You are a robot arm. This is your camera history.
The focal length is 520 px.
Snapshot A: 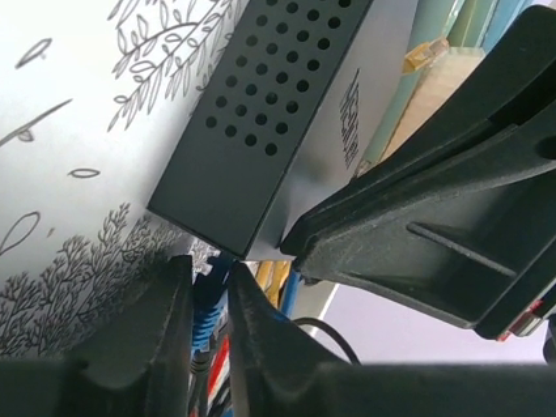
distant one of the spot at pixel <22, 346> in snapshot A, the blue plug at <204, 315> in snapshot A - The blue plug at <204, 315> in snapshot A.
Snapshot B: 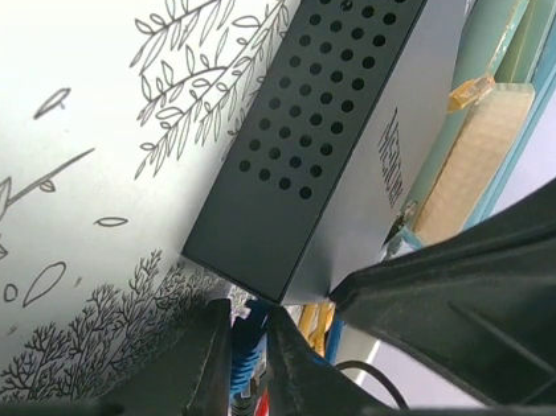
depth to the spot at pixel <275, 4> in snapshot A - 11.3 cm.
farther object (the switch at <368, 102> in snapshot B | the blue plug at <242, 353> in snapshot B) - The blue plug.
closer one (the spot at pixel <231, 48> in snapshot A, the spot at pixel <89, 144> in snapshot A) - The spot at pixel <89, 144> in snapshot A.
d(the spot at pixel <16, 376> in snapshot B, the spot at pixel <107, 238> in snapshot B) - 2.7 cm.
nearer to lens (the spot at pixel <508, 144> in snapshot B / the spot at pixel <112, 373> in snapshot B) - The spot at pixel <112, 373> in snapshot B.
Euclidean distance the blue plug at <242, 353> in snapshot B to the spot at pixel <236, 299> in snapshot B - 2.4 cm.
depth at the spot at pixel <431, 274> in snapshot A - 17.4 cm.
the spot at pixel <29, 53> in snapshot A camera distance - 6.0 cm.
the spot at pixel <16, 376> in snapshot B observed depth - 7.9 cm.
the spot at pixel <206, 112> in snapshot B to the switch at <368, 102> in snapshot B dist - 3.5 cm.
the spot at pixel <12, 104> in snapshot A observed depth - 6.1 cm.
